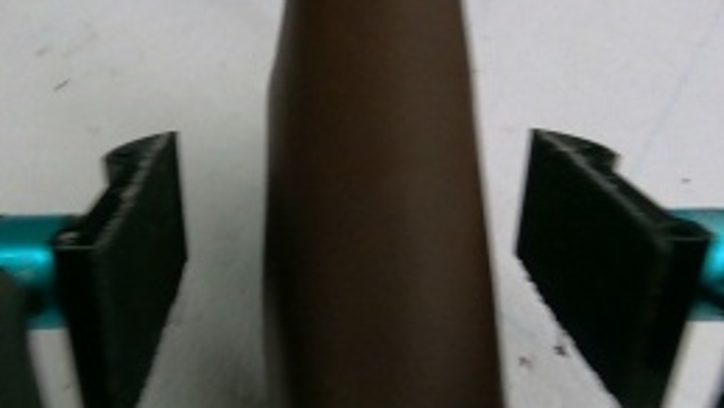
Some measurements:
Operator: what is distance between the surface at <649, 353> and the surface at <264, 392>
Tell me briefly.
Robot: The distance from the surface at <649, 353> to the surface at <264, 392> is 8.2 centimetres.
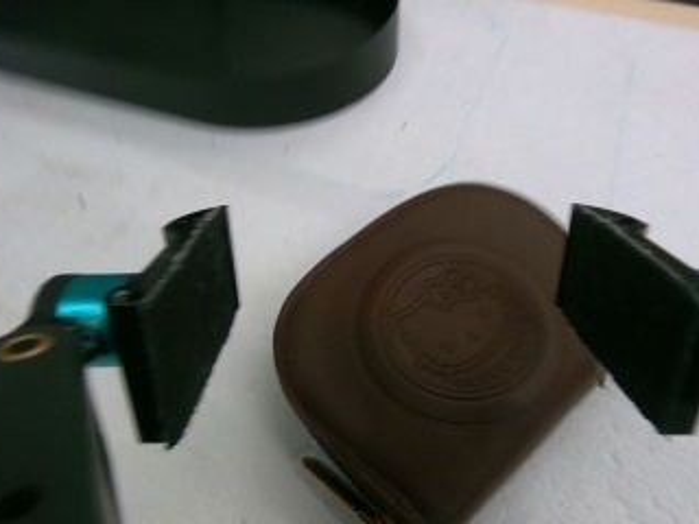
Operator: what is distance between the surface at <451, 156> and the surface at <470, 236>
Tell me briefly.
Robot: The distance from the surface at <451, 156> to the surface at <470, 236> is 7.8 centimetres.
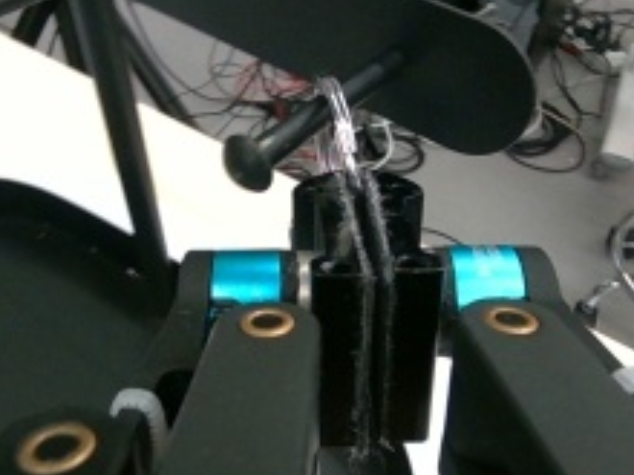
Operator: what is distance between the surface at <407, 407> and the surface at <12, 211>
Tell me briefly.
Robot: The distance from the surface at <407, 407> to the surface at <12, 211> is 27.8 centimetres.
